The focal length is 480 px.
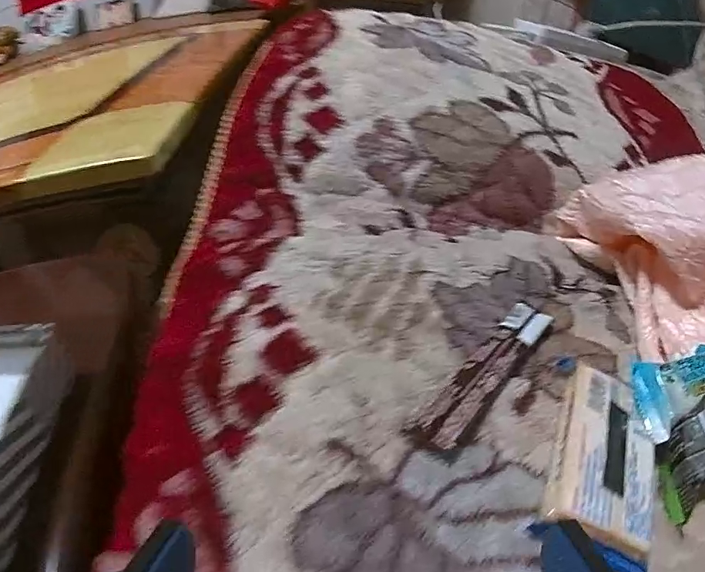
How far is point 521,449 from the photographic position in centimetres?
21.6

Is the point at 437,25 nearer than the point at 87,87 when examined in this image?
Yes

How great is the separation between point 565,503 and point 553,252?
25.9 cm

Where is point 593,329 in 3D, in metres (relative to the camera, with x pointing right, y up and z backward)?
(0.170, -0.024, -0.304)

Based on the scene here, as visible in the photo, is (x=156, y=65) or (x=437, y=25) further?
(x=156, y=65)

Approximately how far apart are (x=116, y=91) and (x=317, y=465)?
2.145 ft

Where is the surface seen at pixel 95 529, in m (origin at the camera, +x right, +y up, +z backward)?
(-0.125, -0.108, -0.179)

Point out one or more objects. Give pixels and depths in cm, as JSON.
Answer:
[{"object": "wooden table", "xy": [11, 125], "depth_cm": 56.9}]

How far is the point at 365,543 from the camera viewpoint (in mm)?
174

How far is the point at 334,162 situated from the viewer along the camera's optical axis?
39.1 cm

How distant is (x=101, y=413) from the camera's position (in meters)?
0.217

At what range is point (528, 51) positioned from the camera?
0.494m

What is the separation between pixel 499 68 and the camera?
1.450ft

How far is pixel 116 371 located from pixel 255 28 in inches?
37.59

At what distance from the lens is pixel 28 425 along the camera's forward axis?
0.179m

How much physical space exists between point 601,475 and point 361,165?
0.297 meters

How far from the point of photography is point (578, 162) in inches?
15.22

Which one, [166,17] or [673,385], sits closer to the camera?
[673,385]
